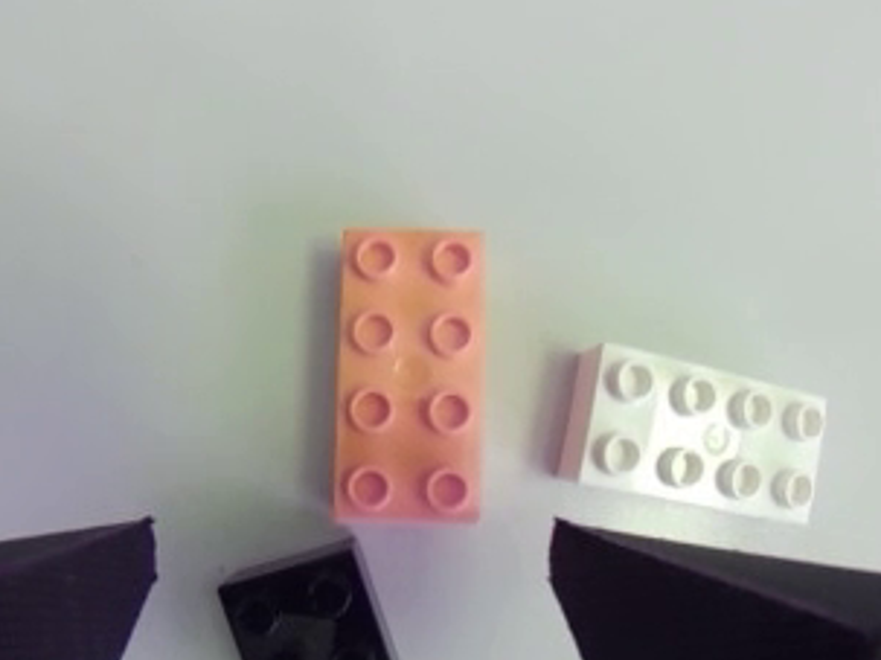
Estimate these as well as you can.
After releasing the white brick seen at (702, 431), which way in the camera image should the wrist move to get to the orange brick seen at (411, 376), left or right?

Left.

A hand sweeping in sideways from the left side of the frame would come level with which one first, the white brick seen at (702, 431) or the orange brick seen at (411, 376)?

The orange brick.

